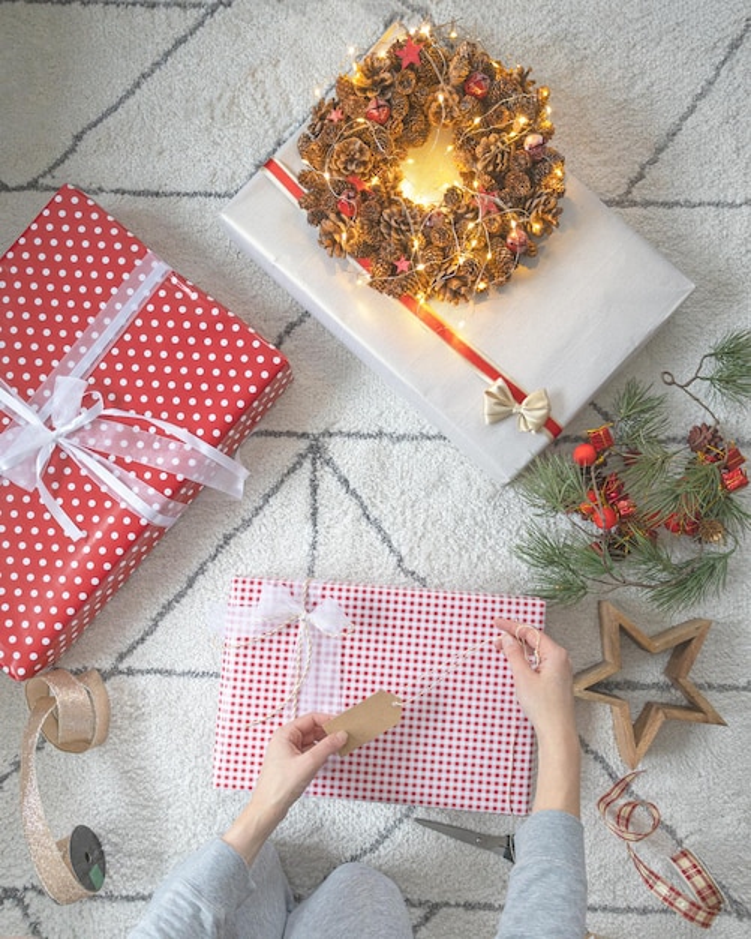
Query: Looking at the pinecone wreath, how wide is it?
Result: 28 cm
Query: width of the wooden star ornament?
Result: 15 cm
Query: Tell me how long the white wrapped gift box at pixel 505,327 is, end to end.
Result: 46 cm
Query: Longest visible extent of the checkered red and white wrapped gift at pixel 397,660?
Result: 35 cm
